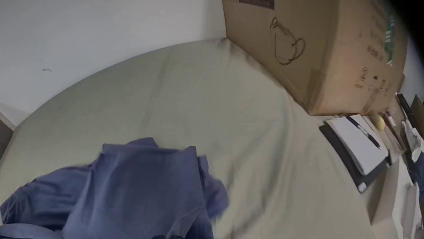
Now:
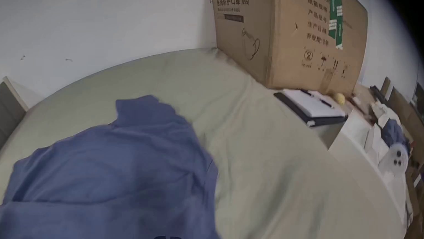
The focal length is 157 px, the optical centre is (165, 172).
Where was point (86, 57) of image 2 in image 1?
[67, 63]
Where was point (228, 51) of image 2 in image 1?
[246, 46]
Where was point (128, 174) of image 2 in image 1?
out of view
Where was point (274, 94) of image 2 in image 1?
[320, 128]
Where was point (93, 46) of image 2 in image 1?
[72, 49]
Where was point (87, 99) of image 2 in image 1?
[66, 129]
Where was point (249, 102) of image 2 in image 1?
[296, 153]
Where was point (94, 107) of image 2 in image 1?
[73, 149]
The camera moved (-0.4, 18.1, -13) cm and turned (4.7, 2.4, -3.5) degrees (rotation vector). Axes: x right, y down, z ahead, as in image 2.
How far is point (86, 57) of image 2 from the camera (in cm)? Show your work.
Match in image 1: (67, 63)
Lens distortion: too large to triangulate
Depth ≈ 73.4 cm
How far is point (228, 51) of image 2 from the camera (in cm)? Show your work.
Match in image 1: (246, 46)
Lens distortion: too large to triangulate
Depth ≈ 58.7 cm
